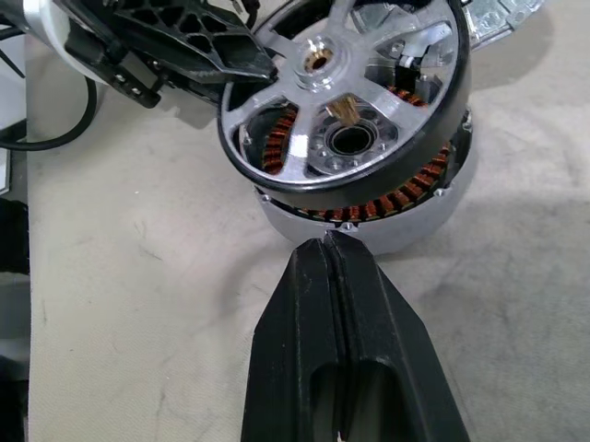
- Report the depth difference of pixel (139, 134) with respect to pixel (165, 29). Tell me briefly.
- That's about 95 mm.
